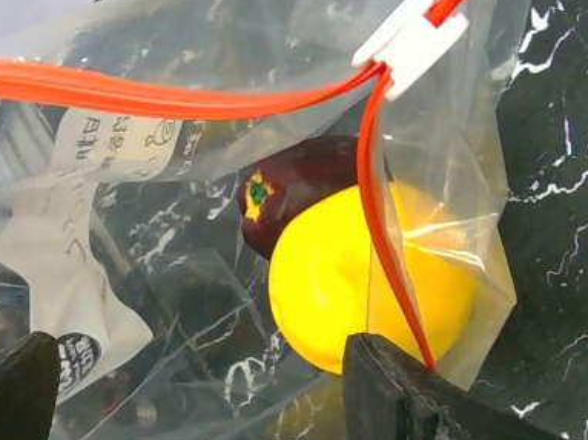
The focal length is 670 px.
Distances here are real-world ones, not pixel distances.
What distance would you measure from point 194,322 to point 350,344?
1.032 ft

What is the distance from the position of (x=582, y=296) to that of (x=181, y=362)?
254mm

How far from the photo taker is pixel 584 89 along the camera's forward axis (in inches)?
12.46

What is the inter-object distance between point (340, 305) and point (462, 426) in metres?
0.157

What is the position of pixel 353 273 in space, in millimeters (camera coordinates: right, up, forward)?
(21, -20, 246)

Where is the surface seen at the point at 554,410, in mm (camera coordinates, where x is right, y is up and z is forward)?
(113, -84, 295)

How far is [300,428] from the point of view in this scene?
37.5 cm

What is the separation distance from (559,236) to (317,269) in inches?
4.96

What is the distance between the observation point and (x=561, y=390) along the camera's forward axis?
0.968 feet

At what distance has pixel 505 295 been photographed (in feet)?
1.013

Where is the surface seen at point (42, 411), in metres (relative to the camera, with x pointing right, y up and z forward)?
(-0.051, -0.039, 0.128)

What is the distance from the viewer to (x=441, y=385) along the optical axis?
0.358 feet

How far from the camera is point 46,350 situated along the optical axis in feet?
0.436

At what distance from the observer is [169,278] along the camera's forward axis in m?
0.455

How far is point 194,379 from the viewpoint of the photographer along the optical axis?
0.433 meters

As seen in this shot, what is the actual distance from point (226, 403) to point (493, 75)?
0.244m

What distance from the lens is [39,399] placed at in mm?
127
